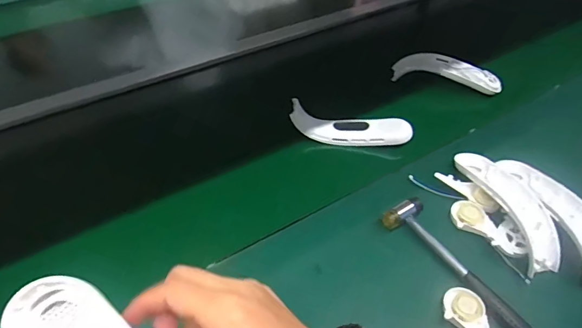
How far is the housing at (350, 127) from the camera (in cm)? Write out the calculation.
Edges: (289, 114), (412, 138)
Physical size ≈ 20.1 cm
Size in the image = √((412 − 289)² + (138 − 114)²) = 125 px
Focal length ≈ 400 px
Depth = focal length × physical size ÷ size in the image = 400 × 20.1 ÷ 125 = 64.3 cm
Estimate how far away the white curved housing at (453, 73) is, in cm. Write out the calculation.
Edges: (391, 67), (501, 83)
Physical size ≈ 21.0 cm
Size in the image = √((501 − 391)² + (83 − 67)²) = 111 px
Depth = focal length × physical size ÷ size in the image = 400 × 21.0 ÷ 111 = 75.7 cm
